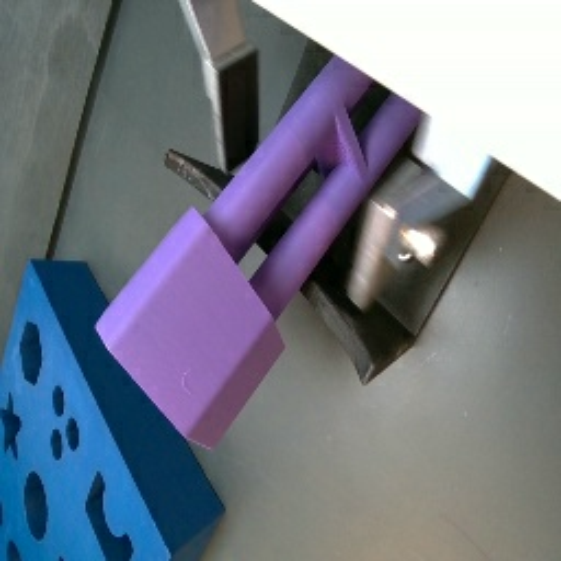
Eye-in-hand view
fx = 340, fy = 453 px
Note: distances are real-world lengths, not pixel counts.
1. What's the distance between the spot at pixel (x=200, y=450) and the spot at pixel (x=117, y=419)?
61 millimeters
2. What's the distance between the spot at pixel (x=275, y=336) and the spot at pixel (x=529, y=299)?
115 millimeters
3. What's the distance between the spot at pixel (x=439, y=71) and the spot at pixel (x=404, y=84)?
8 millimeters
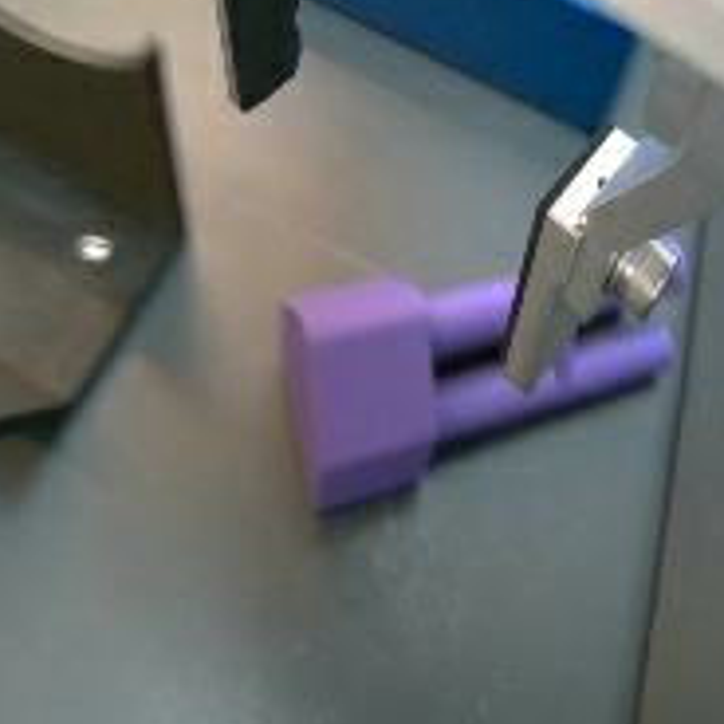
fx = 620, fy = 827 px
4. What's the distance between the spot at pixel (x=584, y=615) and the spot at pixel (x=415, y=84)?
211 millimeters
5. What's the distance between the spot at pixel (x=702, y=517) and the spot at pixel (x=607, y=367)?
51 millimeters
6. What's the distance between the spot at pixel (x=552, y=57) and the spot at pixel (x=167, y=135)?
190 millimeters
